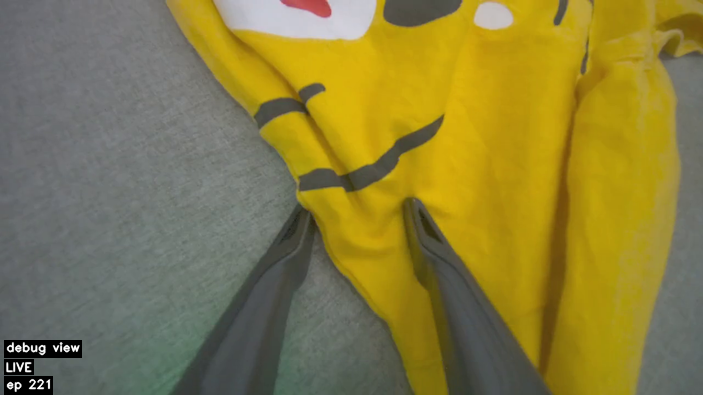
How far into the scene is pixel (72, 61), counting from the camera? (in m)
0.088 m
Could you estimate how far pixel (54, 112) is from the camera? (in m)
0.084 m
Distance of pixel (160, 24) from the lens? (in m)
0.100 m
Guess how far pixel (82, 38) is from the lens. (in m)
0.090 m
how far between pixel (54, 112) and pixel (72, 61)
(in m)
0.019 m
